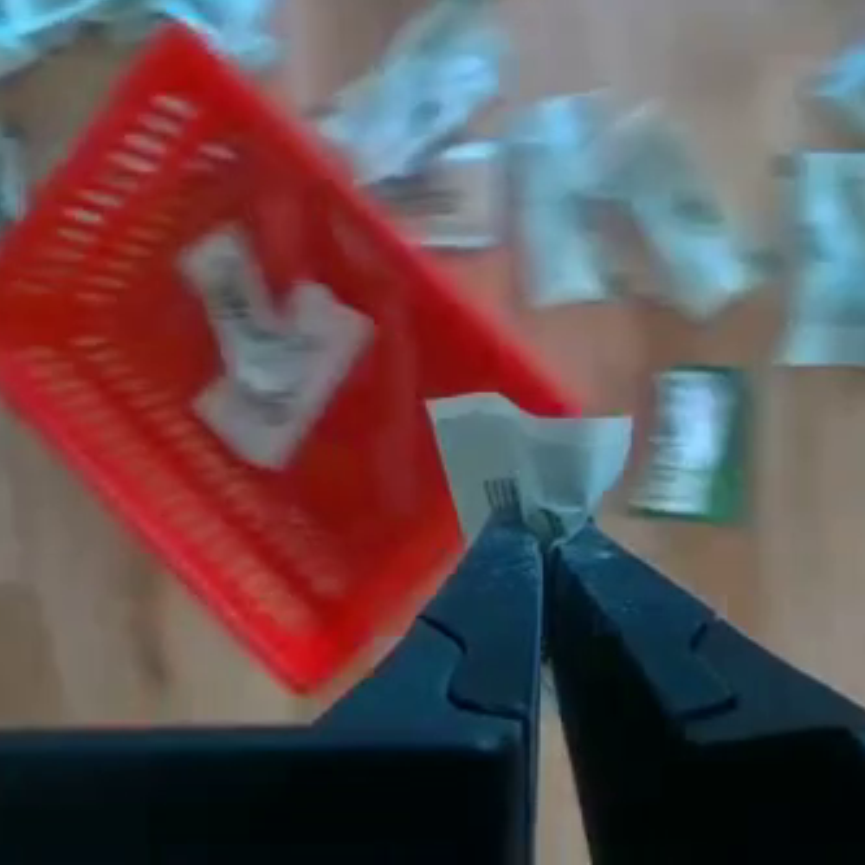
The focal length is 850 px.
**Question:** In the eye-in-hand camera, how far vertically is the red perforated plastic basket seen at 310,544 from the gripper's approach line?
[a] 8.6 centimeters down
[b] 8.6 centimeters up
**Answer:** [a]

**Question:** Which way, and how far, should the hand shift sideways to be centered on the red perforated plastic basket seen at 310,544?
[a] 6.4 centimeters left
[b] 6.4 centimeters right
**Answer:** [a]

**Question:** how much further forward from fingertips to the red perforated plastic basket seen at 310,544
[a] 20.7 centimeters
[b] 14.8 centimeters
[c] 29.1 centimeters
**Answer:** [b]

